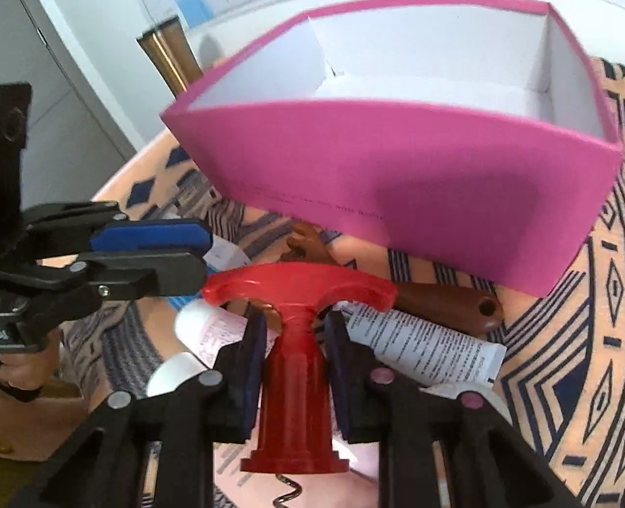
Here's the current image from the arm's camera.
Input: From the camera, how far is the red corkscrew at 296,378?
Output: 9.2 cm
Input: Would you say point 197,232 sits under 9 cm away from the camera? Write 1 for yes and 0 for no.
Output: 0
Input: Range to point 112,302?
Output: 24.5 cm
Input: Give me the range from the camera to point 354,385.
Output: 7.9 cm
